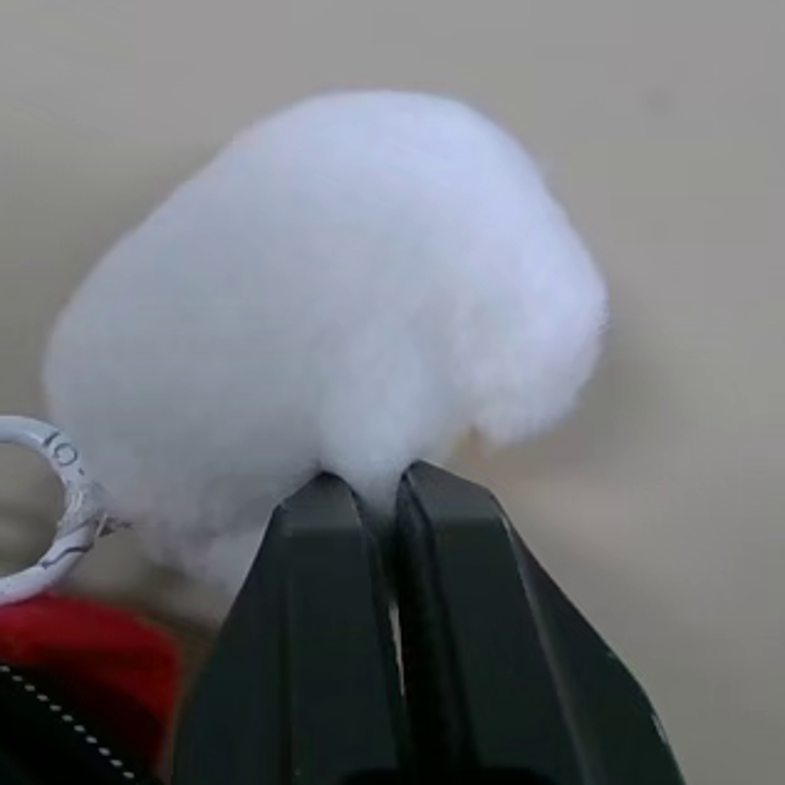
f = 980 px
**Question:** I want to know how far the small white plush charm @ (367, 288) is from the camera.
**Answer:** That's 3.7 in.

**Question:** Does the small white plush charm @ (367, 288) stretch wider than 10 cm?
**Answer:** nope

